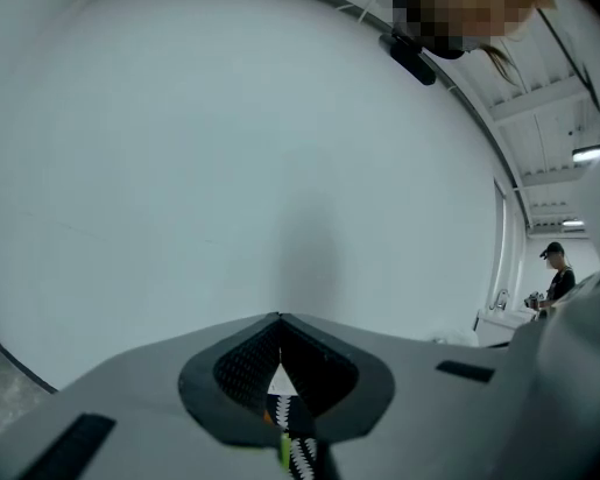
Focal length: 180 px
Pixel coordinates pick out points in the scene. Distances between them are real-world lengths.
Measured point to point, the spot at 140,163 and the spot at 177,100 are 251 mm apart.
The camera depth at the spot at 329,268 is 607 mm.
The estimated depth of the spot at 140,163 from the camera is 375 mm.
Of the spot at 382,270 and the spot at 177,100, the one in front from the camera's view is the spot at 177,100.
